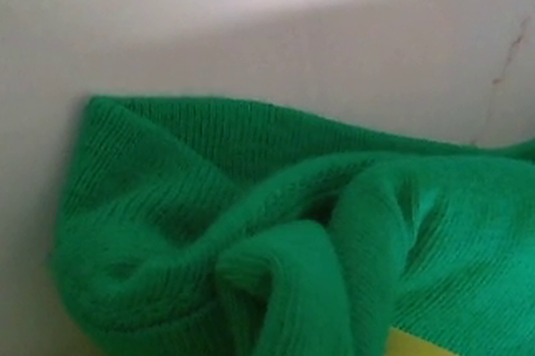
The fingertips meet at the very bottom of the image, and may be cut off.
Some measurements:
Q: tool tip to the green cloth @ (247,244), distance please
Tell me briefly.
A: approx 33 mm
